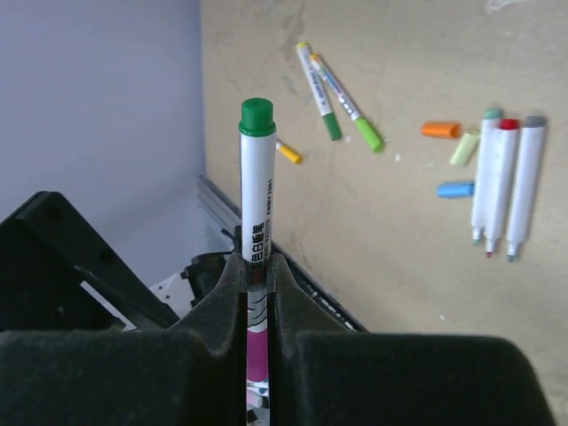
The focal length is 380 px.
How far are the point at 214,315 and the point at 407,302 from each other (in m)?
0.38

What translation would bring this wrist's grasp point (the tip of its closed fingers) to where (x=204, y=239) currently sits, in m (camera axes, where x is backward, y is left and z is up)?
(-0.790, 0.188, -0.047)

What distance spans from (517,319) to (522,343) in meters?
0.02

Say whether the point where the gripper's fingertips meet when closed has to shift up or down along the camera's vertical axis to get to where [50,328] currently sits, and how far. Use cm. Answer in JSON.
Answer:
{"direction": "down", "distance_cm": 4.0}

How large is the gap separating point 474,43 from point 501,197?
0.12 meters

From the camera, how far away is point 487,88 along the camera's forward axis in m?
0.30

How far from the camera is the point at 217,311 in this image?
8.7 centimetres

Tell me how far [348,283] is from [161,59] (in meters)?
0.53

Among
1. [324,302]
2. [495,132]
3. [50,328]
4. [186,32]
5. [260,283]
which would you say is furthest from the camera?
[186,32]

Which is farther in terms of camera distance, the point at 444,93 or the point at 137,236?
the point at 137,236

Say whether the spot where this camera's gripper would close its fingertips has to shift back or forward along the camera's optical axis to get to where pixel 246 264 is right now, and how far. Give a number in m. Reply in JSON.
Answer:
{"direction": "back", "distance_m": 0.020}

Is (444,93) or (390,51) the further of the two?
(390,51)

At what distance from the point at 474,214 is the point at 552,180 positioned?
0.196 ft

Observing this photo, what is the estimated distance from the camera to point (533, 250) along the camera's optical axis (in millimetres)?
298

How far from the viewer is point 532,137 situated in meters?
0.27

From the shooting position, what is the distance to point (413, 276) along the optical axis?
40.7 cm

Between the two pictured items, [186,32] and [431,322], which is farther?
[186,32]

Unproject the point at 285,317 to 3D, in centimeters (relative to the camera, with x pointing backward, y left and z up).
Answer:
(-8.3, 0.0, -2.3)

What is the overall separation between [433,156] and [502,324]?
15.6cm

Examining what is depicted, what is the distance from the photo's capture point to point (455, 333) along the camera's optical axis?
1.238 ft

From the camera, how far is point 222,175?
76.3 cm

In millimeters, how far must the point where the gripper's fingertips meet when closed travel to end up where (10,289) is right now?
123

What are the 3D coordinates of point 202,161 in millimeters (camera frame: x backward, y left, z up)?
(-851, 183, 114)

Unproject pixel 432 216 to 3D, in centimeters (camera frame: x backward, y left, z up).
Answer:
(-36.9, -13.9, -0.4)

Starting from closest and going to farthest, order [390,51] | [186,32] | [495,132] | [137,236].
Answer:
[495,132] < [390,51] < [186,32] < [137,236]

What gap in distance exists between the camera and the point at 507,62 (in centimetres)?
28.2

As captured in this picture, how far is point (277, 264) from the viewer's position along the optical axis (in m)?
0.12
